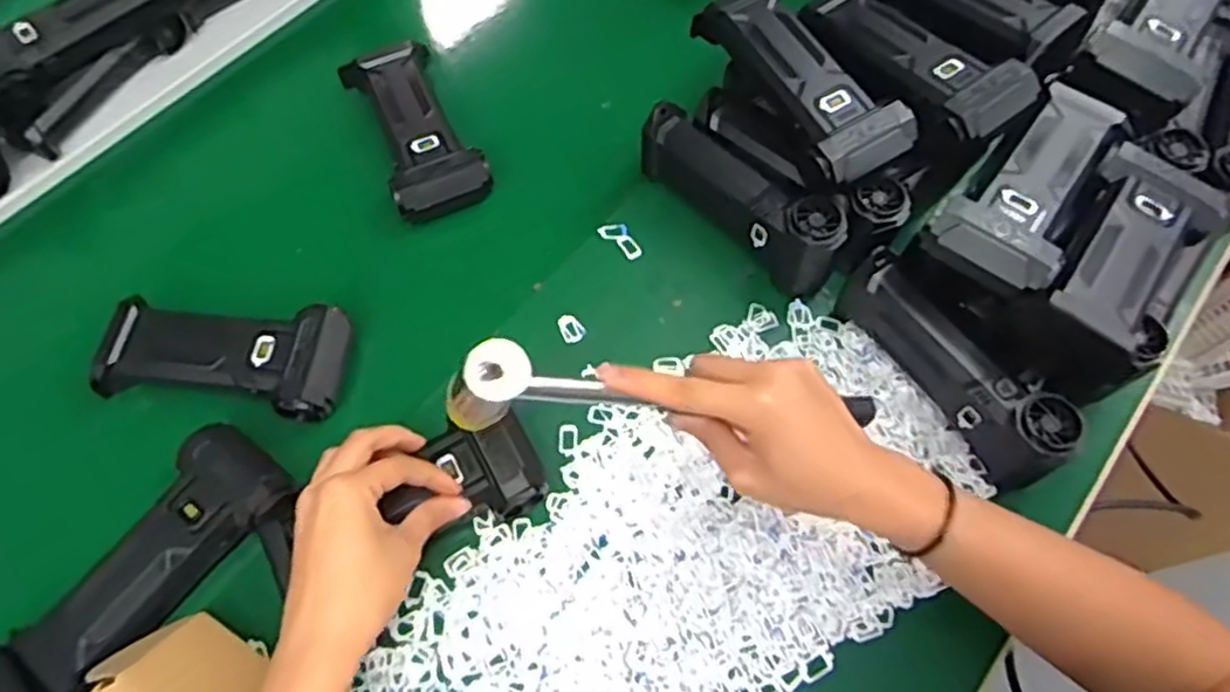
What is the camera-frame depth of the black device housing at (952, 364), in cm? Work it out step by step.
Edge pixels: (846, 282), (1060, 467)
Actual span across the view ≈ 17.1 cm
Span in pixels = sqrt((1060 - 846)^2 + (467 - 282)^2) = 283 px
Focal length ≈ 770 px
Distance from the camera = focal length * actual span / span in pixels = 770 * 17.1 / 283 = 46.5 cm
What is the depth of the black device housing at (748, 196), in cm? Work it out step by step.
Edge pixels: (642, 131), (844, 244)
Actual span across the view ≈ 15.8 cm
Span in pixels = sqrt((844 - 642)^2 + (244 - 131)^2) = 231 px
Distance from the camera = focal length * actual span / span in pixels = 770 * 15.8 / 231 = 52.7 cm
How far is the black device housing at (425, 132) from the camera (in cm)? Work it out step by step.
Edge pixels: (382, 49), (453, 211)
Actual span across the view ≈ 13.6 cm
Span in pixels = sqrt((453 - 382)^2 + (211 - 49)^2) = 177 px
Distance from the camera = focal length * actual span / span in pixels = 770 * 13.6 / 177 = 59.2 cm
